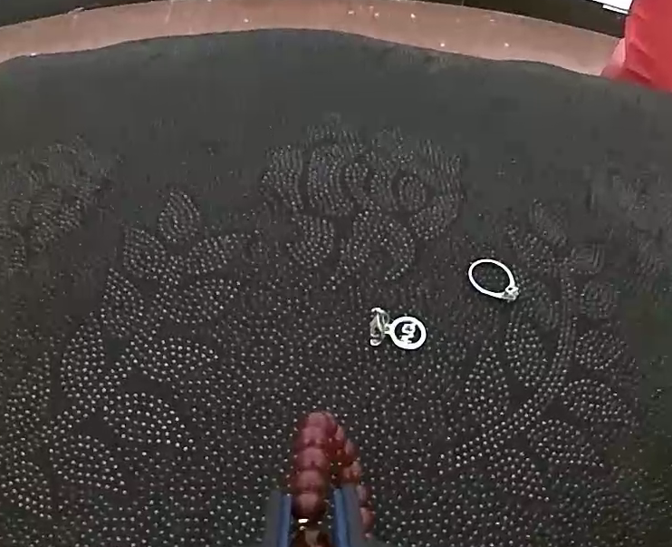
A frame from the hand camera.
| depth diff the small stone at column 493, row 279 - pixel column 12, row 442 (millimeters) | 63 |
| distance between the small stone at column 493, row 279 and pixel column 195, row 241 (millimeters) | 123 |
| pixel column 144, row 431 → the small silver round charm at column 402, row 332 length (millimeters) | 98 |
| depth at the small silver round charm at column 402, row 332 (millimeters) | 204 |
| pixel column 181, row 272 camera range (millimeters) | 212 |
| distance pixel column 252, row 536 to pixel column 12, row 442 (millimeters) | 90 |
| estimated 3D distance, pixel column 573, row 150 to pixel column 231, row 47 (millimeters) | 210 |
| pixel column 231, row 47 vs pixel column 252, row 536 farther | pixel column 231, row 47 |
